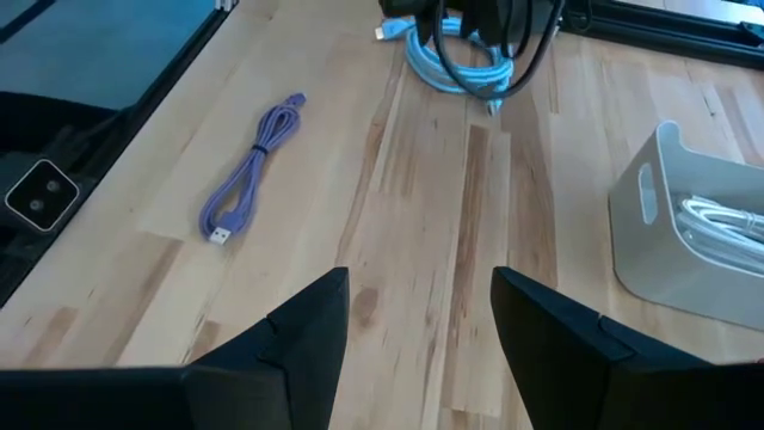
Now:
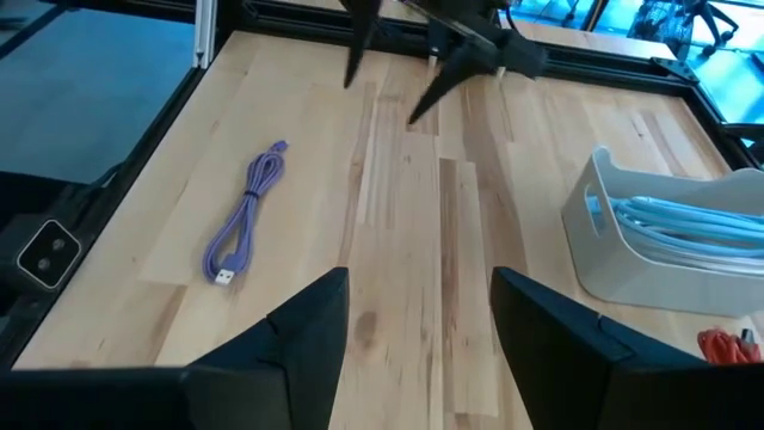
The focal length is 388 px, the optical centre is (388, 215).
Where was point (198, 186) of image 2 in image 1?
[206, 137]
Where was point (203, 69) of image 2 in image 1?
[226, 12]
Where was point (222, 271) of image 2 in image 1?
[218, 229]
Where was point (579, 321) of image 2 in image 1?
on the gripper
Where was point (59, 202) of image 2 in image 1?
[53, 144]
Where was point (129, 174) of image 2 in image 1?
[137, 120]
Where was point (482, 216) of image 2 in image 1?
[512, 193]
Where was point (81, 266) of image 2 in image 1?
[80, 211]
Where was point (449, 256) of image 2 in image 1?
[468, 234]
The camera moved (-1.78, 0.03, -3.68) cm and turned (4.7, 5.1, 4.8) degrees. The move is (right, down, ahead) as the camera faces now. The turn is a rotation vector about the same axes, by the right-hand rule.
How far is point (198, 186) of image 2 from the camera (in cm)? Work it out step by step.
In image 1: (206, 137)
Lens distortion: small
With the camera's turn undone = (206, 137) rotated by (-4.7, -5.1, -4.8) degrees = (160, 184)
Shift in x = 160 - 198 = -38 px
Pixels from centre = 160 - 388 = -228 px
Depth = (focal length * move right - pixels from centre * move ahead) / shift = (388 * (-1.78) - (-228) * (-3.68)) / (-38) = (-690.64 - 839.04) / (-38) = -1529.68 / (-38) = 40.3 cm
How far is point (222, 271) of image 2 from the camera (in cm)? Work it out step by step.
In image 1: (218, 229)
Lens distortion: small
With the camera's turn undone = (218, 229) rotated by (-4.7, -5.1, -4.8) degrees = (177, 279)
Shift in x = 177 - 222 = -45 px
Pixels from centre = 177 - 388 = -211 px
Depth = (focal length * move right - pixels from centre * move ahead) / shift = (388 * (-1.78) - (-211) * (-3.68)) / (-45) = (-690.64 - 776.48) / (-45) = -1467.12 / (-45) = 32.6 cm
